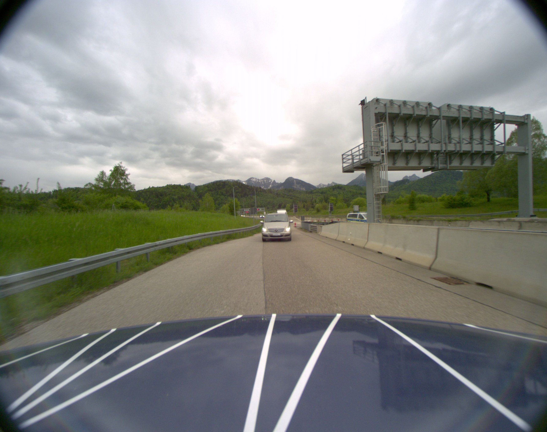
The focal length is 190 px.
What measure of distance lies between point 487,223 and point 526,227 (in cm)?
247

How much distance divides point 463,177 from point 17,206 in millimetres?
69962

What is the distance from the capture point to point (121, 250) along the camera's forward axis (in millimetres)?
8080

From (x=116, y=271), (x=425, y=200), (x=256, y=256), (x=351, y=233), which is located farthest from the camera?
(x=425, y=200)

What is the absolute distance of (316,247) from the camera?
1020cm

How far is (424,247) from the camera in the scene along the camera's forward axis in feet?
18.1

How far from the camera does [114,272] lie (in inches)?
229

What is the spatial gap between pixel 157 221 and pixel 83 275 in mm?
10814

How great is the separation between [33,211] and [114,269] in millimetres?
11903

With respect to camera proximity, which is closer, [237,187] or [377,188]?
[377,188]

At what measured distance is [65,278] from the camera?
3811mm

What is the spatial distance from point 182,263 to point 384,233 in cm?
778

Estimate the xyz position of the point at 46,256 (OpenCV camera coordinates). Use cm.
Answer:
(-654, 109, 550)

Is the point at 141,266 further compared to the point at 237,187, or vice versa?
the point at 237,187

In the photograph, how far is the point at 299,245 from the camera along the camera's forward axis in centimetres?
1114

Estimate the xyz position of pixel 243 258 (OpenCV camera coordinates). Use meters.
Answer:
(-1.28, 1.65, 7.97)

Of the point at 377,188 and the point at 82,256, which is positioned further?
the point at 377,188

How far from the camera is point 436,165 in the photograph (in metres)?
15.8

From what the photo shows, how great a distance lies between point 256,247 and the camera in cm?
1071

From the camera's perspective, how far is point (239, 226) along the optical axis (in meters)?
22.7

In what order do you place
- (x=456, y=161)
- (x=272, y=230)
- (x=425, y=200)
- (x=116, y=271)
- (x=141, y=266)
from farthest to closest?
(x=425, y=200)
(x=456, y=161)
(x=272, y=230)
(x=141, y=266)
(x=116, y=271)

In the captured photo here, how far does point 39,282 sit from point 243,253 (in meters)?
6.32

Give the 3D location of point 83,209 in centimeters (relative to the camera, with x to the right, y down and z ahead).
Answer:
(-1446, -62, 1456)
